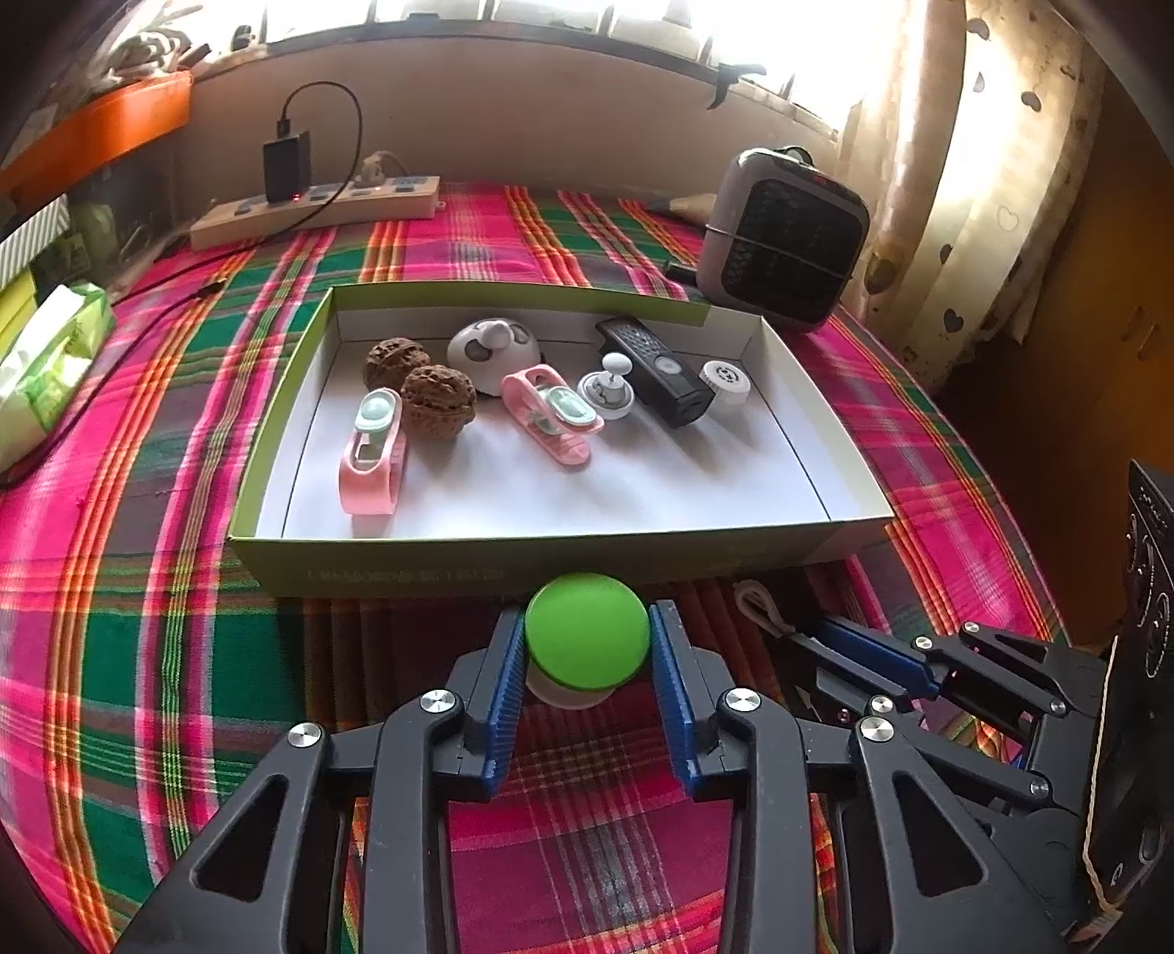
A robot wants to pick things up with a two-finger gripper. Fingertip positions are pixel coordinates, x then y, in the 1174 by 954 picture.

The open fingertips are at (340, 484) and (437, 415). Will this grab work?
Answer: No

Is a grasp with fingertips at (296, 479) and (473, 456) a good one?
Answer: No

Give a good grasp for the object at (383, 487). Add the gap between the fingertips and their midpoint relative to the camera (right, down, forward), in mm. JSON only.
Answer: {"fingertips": [[349, 421], [440, 476]], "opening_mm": 50, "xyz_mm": [-76, -20, 163]}

